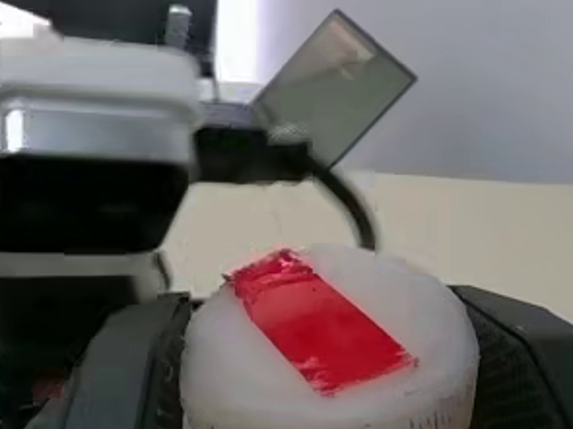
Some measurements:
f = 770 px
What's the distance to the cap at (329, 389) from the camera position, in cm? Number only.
8.3

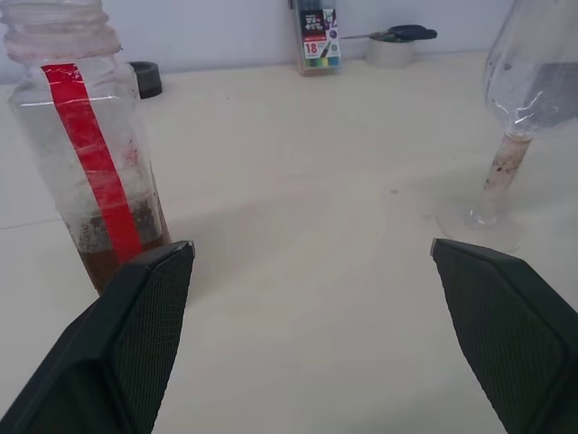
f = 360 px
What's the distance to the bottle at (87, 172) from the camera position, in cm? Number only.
15.6

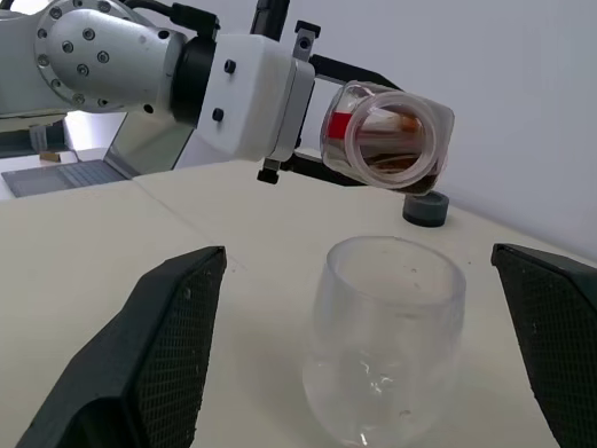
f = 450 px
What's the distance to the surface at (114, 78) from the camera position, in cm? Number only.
23.8

